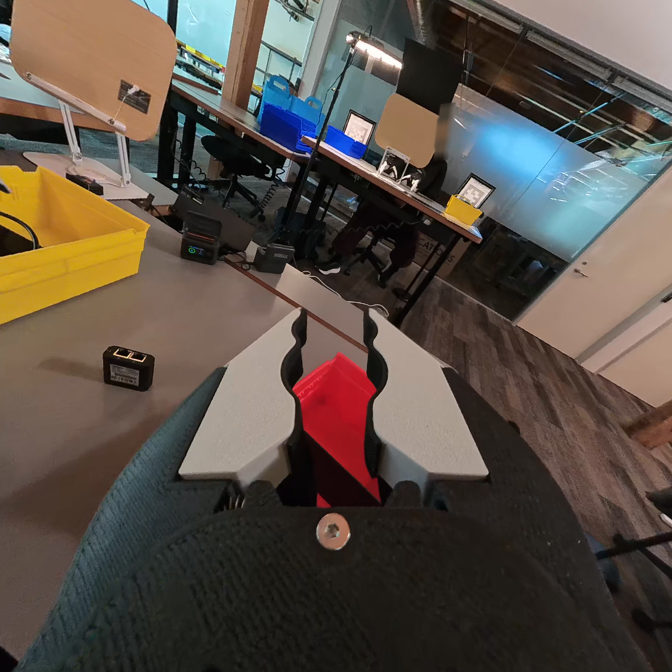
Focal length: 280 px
- Which sits further from the lens, the point at <536, 165> or the point at <225, 593>?
- the point at <536, 165>
- What distance is there between the point at <536, 165> and the point at <232, 182>? A rough figure will do. Don't use digits.
- ten feet
- From where this photo was taken, how far away is the point at <310, 68>? A rough figure will do. Don't use digits.
- eleven feet
- What's the spatial distance between the point at <225, 593> and the point at <42, 544>? A rough figure will do. Don't use digits.
- one foot
- Out of the point at <155, 401> and the point at <232, 182>, which one is the farther away?
- the point at <232, 182>
- dist the point at <155, 401> to the point at <310, 68>? A rough figure will do. Don't use digits.
- fourteen feet
- what is distance of the point at <364, 196> to the camera
A rough figure will do. Don't use digits.
- six feet
